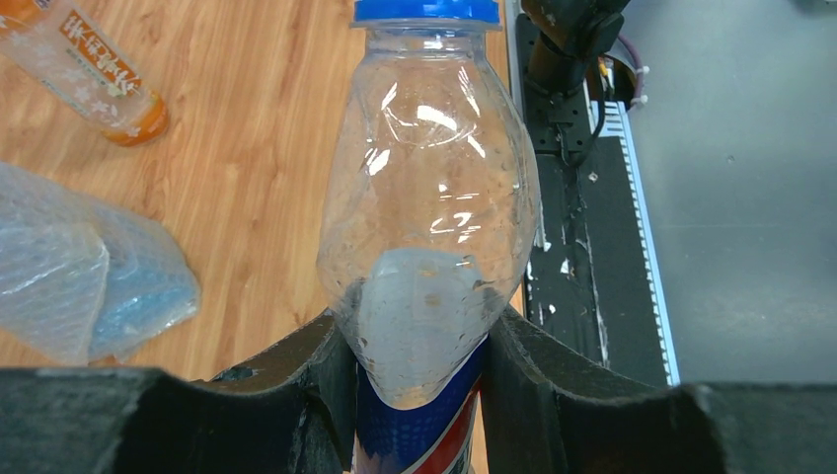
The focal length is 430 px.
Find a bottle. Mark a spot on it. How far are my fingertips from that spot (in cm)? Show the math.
Where the fingertips would meet: pixel (422, 291), depth ≈ 14.9 cm
Bottle: pixel (53, 41), depth ≈ 32.7 cm
Forward = object depth − fingertip depth = 32.7 − 14.9 = 17.8 cm
Right of the fingertips ≈ -28.7 cm
Down from the fingertips ≈ -17.2 cm
Total distance = √(forward² + right² + down²) = √(17.8² + (-28.7)² + (-17.2)²) = 37.9 cm
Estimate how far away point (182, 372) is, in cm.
36.4
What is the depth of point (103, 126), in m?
0.40
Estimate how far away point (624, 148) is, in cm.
46.1
